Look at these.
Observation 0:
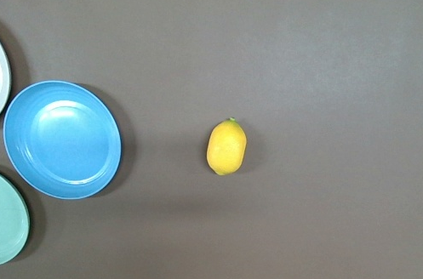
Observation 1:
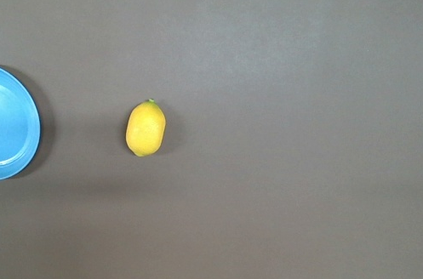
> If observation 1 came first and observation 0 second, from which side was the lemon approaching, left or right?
left
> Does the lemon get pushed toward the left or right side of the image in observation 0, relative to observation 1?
right
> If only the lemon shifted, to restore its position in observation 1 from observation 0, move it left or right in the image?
left
